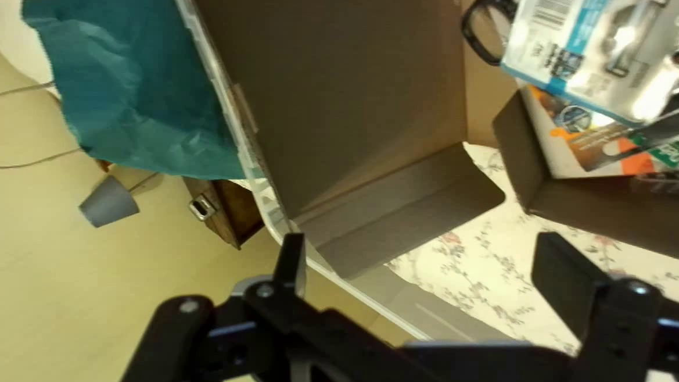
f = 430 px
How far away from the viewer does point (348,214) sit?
460 millimeters.
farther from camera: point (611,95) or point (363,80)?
Point (363,80).
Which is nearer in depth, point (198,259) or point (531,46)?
Point (531,46).
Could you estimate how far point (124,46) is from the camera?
382 millimeters.
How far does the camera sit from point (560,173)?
417 millimeters.
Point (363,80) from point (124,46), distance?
217 millimeters.
